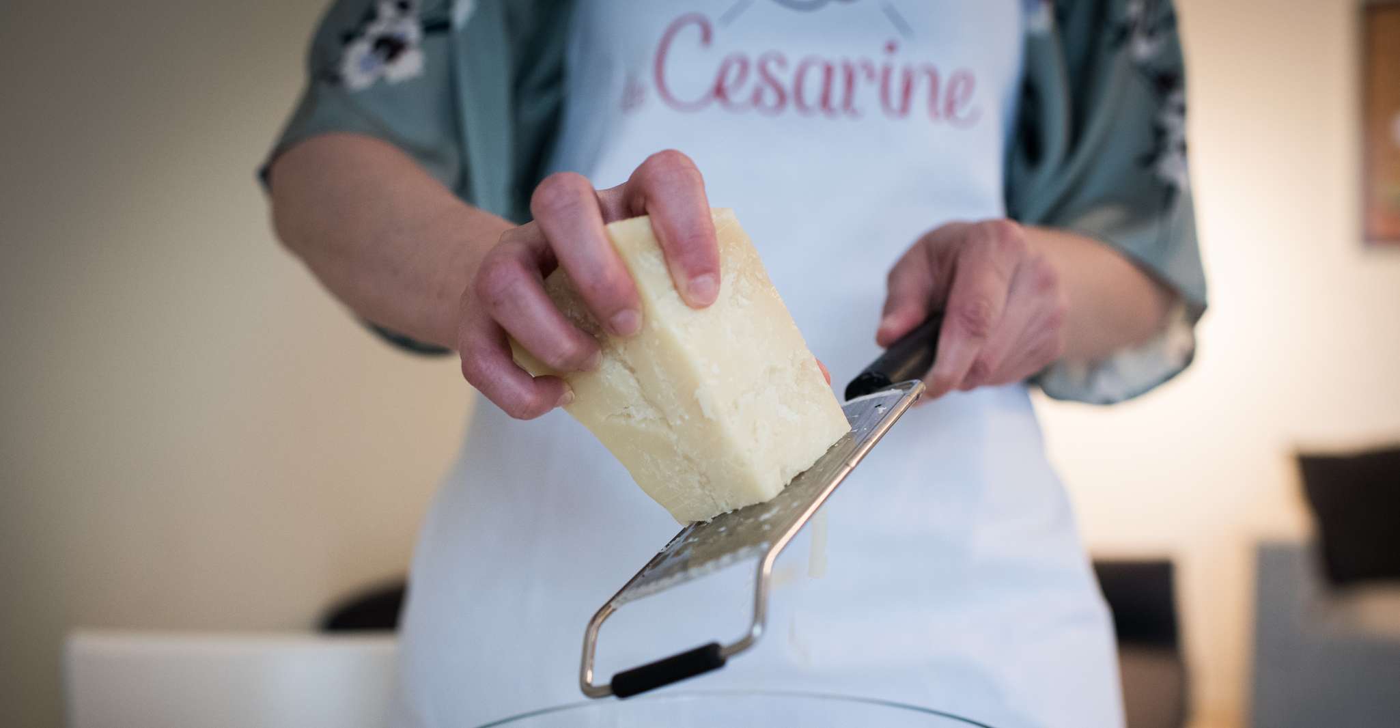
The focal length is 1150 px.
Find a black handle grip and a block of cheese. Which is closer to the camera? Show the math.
Black handle grip: pixel (668, 670), depth ≈ 40.0 cm
Block of cheese: pixel (701, 381), depth ≈ 46.9 cm
Comparison: 40.0 < 46.9
Answer: black handle grip
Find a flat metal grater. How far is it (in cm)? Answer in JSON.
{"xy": [763, 522], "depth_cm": 44.9}
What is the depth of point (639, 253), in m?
0.439
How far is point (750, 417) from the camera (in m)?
0.494
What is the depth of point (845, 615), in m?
0.700
